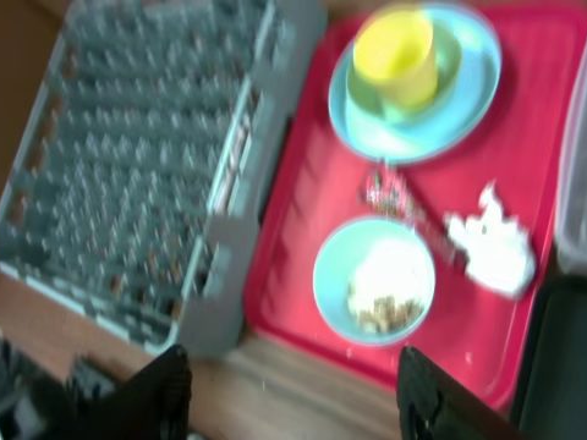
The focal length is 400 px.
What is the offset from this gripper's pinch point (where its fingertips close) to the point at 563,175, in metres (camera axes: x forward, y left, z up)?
(0.174, -0.185, 0.065)

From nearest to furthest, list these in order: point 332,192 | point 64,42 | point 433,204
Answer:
point 433,204 → point 332,192 → point 64,42

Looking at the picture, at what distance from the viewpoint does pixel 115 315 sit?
19.95 inches

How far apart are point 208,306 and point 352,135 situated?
0.256 metres

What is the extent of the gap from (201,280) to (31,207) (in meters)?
0.465

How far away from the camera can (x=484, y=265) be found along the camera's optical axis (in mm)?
347

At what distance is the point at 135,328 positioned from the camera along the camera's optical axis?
0.468 metres

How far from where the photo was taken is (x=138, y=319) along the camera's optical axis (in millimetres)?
501

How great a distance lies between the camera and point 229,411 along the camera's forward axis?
0.474 meters

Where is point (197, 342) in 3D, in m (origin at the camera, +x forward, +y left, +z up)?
(0.440, 0.106, -0.136)

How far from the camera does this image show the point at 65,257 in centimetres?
67.0

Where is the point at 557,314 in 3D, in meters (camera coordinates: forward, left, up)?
(0.322, -0.216, -0.078)

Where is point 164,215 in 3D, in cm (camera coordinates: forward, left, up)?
(58.4, 18.9, 0.6)

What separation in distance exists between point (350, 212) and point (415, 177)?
0.080m

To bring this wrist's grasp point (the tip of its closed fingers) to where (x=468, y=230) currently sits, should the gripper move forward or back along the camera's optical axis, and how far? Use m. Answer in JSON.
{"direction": "forward", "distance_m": 0.274}

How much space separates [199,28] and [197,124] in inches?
5.82

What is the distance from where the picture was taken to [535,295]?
0.328 m

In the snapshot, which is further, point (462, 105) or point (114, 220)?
point (114, 220)

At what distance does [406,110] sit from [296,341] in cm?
27.3

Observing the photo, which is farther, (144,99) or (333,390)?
(144,99)

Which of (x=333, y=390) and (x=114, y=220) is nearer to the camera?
(x=333, y=390)

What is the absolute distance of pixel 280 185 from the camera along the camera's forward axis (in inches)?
19.66

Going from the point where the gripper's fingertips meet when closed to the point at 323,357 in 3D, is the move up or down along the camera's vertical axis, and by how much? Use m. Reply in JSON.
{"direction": "down", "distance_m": 0.109}

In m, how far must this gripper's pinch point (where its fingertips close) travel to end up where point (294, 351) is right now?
0.374

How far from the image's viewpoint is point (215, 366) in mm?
499

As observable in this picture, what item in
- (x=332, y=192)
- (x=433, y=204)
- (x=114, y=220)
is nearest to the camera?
(x=433, y=204)
